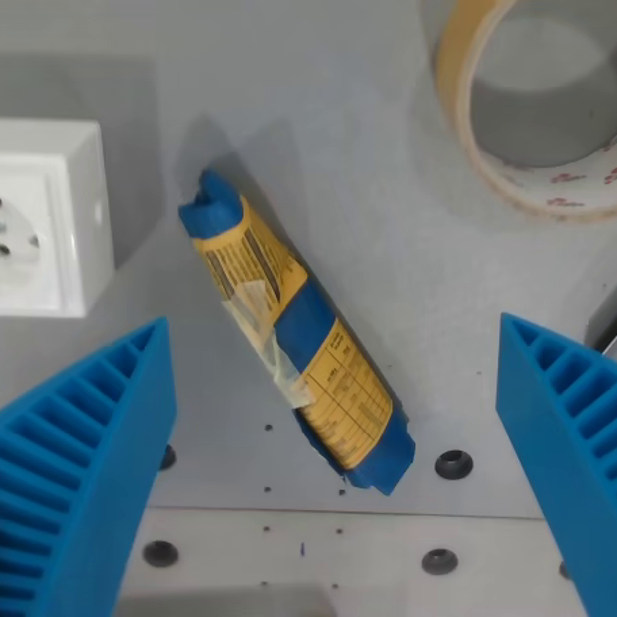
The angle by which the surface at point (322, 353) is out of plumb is 40 deg.
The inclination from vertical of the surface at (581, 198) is 2 deg.
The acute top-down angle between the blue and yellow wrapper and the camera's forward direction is 33 deg.
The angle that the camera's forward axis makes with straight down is 26 deg.
